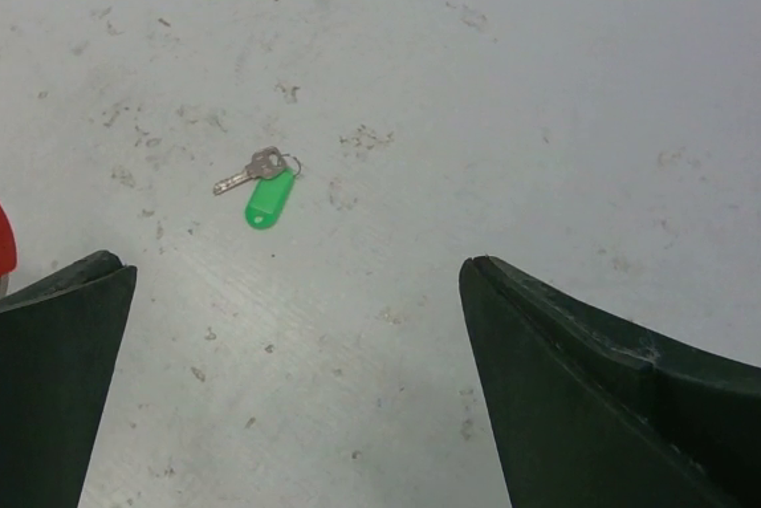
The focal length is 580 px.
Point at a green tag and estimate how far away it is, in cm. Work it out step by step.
Pixel: (272, 191)
Edge pixels: (255, 227), (280, 174)
Span in the image = sqrt((280 - 255)^2 + (227 - 174)^2) = 59 px
Real span ≈ 4.1 cm
Depth = focal length * real span / span in the image = 580 * 4.1 / 59 = 40.3 cm
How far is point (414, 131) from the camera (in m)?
0.41
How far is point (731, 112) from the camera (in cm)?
41.3
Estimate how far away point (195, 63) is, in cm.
44.4
